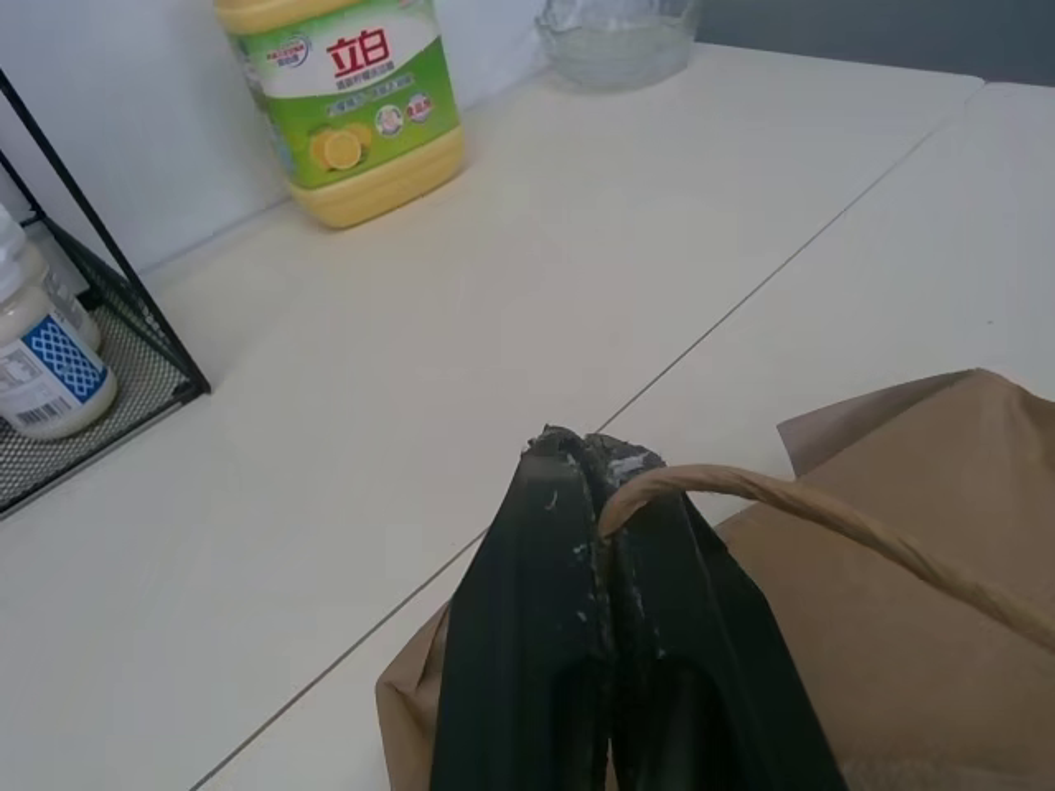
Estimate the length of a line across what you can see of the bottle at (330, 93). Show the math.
Real size ≈ 13.8 cm
Endpoints: (268, 119), (441, 47)
Size in pixels = √((441 - 268)² + (119 - 47)²) = 187 px
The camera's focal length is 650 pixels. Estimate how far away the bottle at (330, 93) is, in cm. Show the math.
Depth = focal length · real size / size in pixels = 650 · 13.8 / 187 = 48.0 cm
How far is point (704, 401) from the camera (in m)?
0.323
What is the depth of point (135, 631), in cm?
28.2
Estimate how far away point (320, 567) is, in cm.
29.1
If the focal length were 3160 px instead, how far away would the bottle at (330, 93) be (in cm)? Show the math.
Depth = focal length · real size / size in pixels = 3160 · 13.8 / 187 = 233.2 cm
